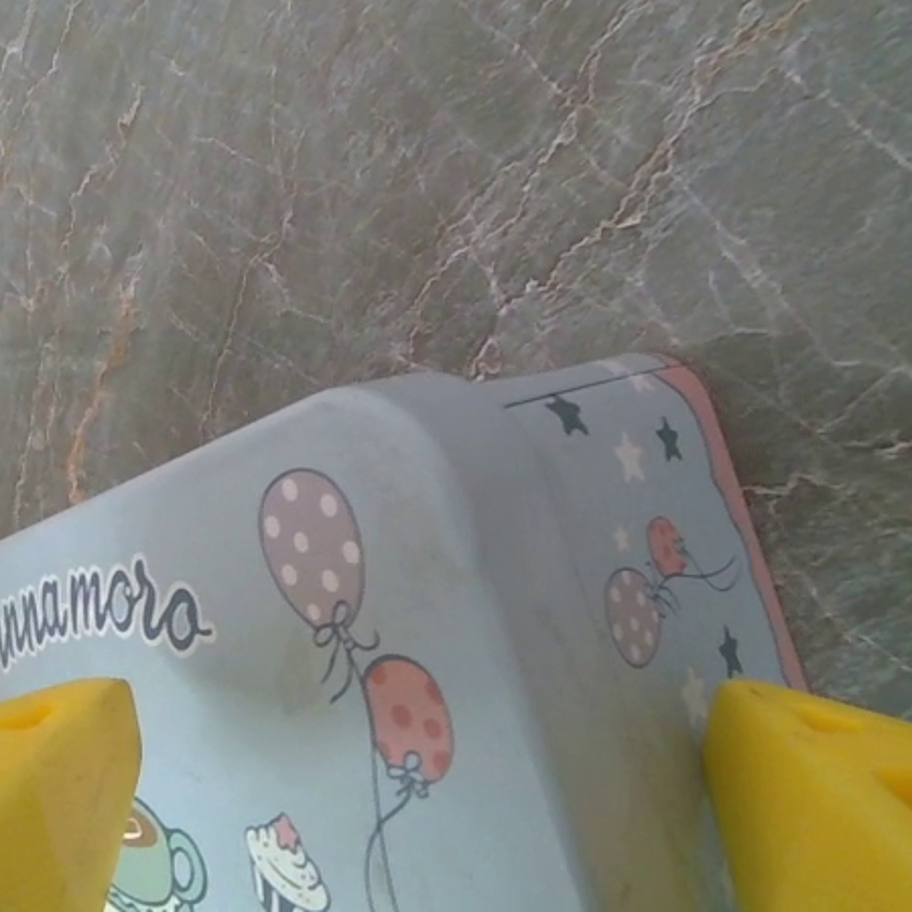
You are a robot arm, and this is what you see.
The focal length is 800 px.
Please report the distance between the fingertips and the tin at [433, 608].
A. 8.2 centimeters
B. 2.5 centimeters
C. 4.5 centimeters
B. 2.5 centimeters
